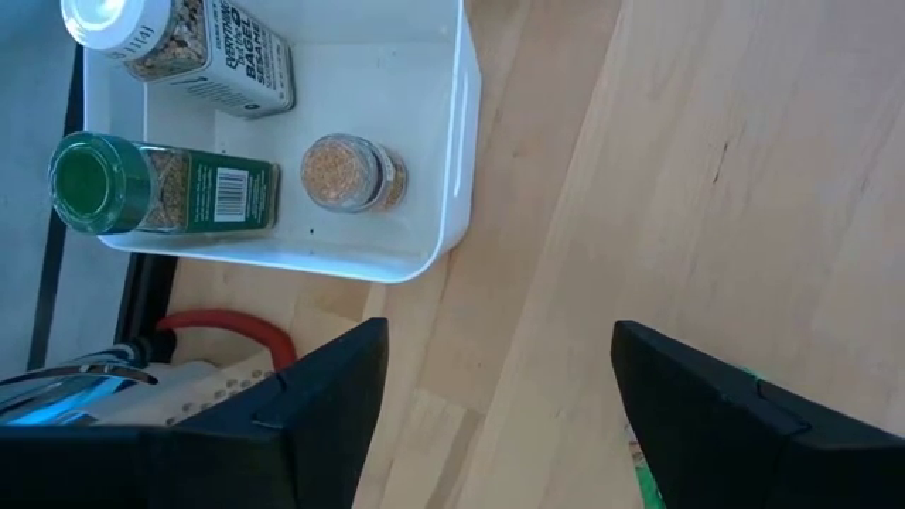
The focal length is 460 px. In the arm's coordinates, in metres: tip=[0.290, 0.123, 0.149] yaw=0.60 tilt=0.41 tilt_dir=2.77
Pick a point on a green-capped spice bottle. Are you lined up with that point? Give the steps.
Green-capped spice bottle: at (130, 185)
Spot straight below the gripper: (541, 288)
Gap right in the image ≈ -0.166 m
Gap up in the image ≈ 0.050 m
Image right, in the arm's axes = (cos(yaw), sin(yaw)) = (cos(0.60), sin(0.60)) = (0.825, 0.565)
Image up, in the arm's axes = (-sin(yaw), cos(yaw)) = (-0.565, 0.825)
Move = gap right * image right + gap up * image up = -0.166 * (0.825, 0.565) + 0.050 * (-0.565, 0.825) = (-0.165, -0.053) m
Target = tip + move = (0.290, 0.123) + (-0.165, -0.053) = (0.125, 0.070) m
Length of the move = sqrt((-0.165)^2 + (-0.053)^2) = 0.173 m
Lined up (within 0.02 m)? 0.173 >= 0.02, so no
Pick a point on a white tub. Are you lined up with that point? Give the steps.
White tub: at (388, 75)
Spot straight below the gripper: (541, 288)
Gap right in the image ≈ -0.089 m
Gap up in the image ≈ 0.128 m
Image right, in the arm's axes = (cos(yaw), sin(yaw)) = (cos(0.60), sin(0.60)) = (0.825, 0.565)
Image up, in the arm's axes = (-sin(yaw), cos(yaw)) = (-0.565, 0.825)
Move = gap right * image right + gap up * image up = -0.089 * (0.825, 0.565) + 0.128 * (-0.565, 0.825) = (-0.146, 0.055) m
Target = tip + move = (0.290, 0.123) + (-0.146, 0.055) = (0.144, 0.178) m
Length of the move = sqrt((-0.146)^2 + 0.055^2) = 0.156 m
Lined up (within 0.02 m)? 0.156 >= 0.02, so no
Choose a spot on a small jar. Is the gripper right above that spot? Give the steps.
Small jar: at (354, 171)
Spot straight below the gripper: (541, 288)
Gap right in the image ≈ -0.083 m
Gap up in the image ≈ 0.061 m
Image right, in the arm's axes = (cos(yaw), sin(yaw)) = (cos(0.60), sin(0.60)) = (0.825, 0.565)
Image up, in the arm's axes = (-sin(yaw), cos(yaw)) = (-0.565, 0.825)
Move = gap right * image right + gap up * image up = -0.083 * (0.825, 0.565) + 0.061 * (-0.565, 0.825) = (-0.103, 0.003) m
Target = tip + move = (0.290, 0.123) + (-0.103, 0.003) = (0.187, 0.126) m
Length of the move = sqrt((-0.103)^2 + 0.003^2) = 0.103 m
Lined up (within 0.02 m)? 0.103 >= 0.02, so no
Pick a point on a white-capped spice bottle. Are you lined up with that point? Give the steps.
White-capped spice bottle: at (193, 47)
Spot straight below the gripper: (541, 288)
Gap right in the image ≈ -0.152 m
Gap up in the image ≈ 0.117 m
Image right, in the arm's axes = (cos(yaw), sin(yaw)) = (cos(0.60), sin(0.60)) = (0.825, 0.565)
Image up, in the arm's axes = (-sin(yaw), cos(yaw)) = (-0.565, 0.825)
Move = gap right * image right + gap up * image up = -0.152 * (0.825, 0.565) + 0.117 * (-0.565, 0.825) = (-0.192, 0.011) m
Target = tip + move = (0.290, 0.123) + (-0.192, 0.011) = (0.098, 0.134) m
Length of the move = sqrt((-0.192)^2 + 0.011^2) = 0.192 m
Lined up (within 0.02 m)? 0.192 >= 0.02, so no
